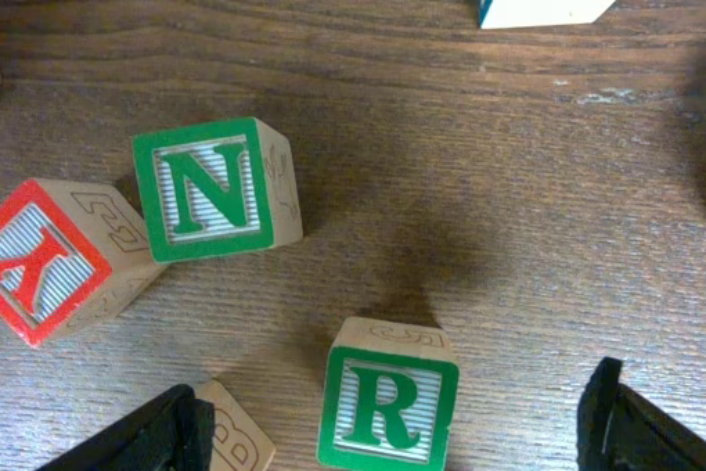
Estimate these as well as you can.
**Which direction, left or right, do you sweep the red-faced cube near (53, 258) to get it closer to the gripper, as the camera sees it?**
right

**Two claims: the green-faced cube near (213, 166) is to the left of the red-faced cube near (53, 258), or the green-faced cube near (213, 166) is to the right of the red-faced cube near (53, 258), from the camera's view. Which direction appears in the false claim: left or right?**
left

